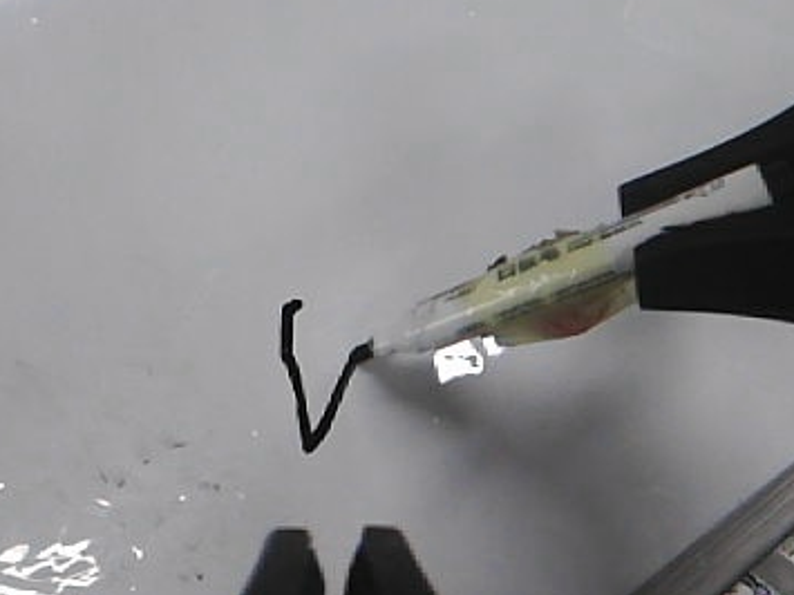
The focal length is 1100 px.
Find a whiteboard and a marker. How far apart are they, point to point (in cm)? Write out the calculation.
Whiteboard: at (12, 99), depth ≈ 27.9 cm
Marker: at (569, 282), depth ≈ 29.3 cm
Gap in the image plane ≈ 15.1 cm
Depth gap = 29.3 − 27.9 = 1.4 cm
Total distance = √(gap in the image plane² + depth gap²) = √(15.1² + 1.4²) = 15.2 cm
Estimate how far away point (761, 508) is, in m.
0.414
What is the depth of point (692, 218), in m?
0.280
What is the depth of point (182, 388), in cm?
28.9
